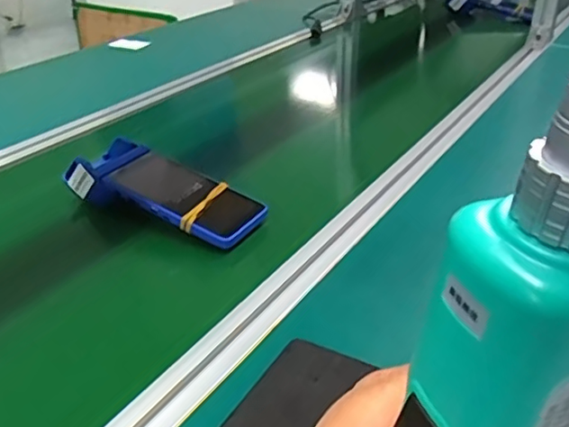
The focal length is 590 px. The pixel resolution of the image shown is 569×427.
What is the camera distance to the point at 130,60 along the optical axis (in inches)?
50.68

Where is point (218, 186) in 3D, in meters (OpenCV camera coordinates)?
(-0.070, -0.028, 0.625)

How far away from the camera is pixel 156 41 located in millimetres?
1333

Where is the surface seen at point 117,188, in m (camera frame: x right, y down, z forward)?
(-0.173, -0.026, 0.612)

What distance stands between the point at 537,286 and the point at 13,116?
118.7cm

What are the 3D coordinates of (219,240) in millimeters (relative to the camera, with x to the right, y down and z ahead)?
(-63, 25, 567)

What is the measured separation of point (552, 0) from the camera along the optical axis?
1.174m

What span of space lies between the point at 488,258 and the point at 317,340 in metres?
0.375

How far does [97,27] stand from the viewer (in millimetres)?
2530

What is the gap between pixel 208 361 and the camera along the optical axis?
0.419m

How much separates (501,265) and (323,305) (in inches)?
14.79

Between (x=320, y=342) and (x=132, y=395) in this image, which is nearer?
(x=320, y=342)

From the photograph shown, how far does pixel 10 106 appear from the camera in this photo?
1115mm

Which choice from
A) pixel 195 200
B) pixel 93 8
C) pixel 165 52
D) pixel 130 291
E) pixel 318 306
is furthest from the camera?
pixel 93 8

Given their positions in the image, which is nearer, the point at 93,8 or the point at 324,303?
the point at 324,303

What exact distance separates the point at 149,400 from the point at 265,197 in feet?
7.895

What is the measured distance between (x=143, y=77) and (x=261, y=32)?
0.337 metres

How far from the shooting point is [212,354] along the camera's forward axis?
423mm

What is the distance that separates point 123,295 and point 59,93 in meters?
0.483

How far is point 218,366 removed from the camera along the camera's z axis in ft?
1.357

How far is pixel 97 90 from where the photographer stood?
4.047ft

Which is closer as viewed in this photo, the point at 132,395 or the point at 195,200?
the point at 195,200

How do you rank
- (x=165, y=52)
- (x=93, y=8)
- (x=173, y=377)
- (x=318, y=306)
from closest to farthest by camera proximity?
(x=173, y=377), (x=318, y=306), (x=165, y=52), (x=93, y=8)
